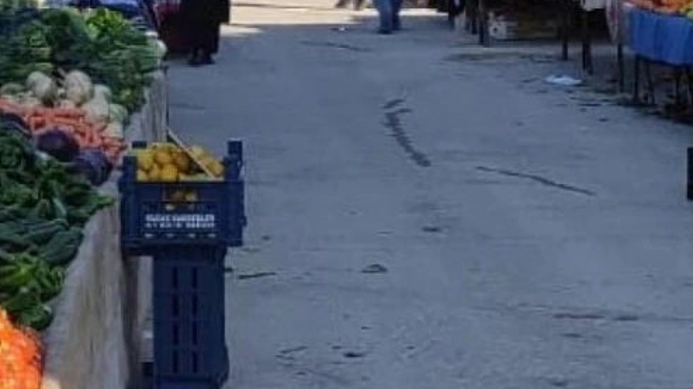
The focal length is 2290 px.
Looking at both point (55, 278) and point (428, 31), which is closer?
point (55, 278)

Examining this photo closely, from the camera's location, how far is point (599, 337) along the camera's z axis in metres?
9.83

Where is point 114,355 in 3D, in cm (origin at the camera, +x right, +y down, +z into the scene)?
(-79, 55, 777)

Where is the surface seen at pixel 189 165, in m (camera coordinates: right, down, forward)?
(-0.60, -0.11, 8.71)

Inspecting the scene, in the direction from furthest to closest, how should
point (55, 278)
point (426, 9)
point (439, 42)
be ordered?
point (426, 9) → point (439, 42) → point (55, 278)

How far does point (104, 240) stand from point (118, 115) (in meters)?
3.90

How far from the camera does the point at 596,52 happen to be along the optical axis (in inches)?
929

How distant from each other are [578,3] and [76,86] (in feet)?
36.2

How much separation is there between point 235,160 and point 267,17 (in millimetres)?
20424

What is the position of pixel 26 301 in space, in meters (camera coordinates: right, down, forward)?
(-0.86, 0.29, 6.14)

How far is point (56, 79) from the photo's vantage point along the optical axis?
12.4 metres

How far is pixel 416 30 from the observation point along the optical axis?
26801mm

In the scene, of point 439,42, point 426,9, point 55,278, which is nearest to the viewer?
point 55,278

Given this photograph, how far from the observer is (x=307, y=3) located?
31.2 meters

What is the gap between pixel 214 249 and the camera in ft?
27.6

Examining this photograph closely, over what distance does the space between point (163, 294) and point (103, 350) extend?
125 centimetres

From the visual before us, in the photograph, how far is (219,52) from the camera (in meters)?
23.8

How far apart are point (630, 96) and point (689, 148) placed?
4417 mm

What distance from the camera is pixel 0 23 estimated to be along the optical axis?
46.1 feet

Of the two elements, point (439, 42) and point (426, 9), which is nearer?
point (439, 42)

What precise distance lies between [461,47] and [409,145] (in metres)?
8.18

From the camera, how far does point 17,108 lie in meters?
10.7
